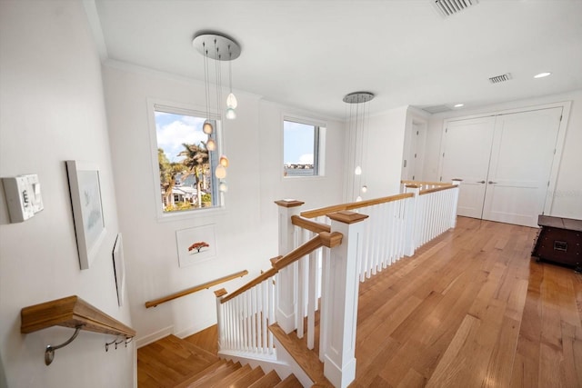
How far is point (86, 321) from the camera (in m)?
0.587
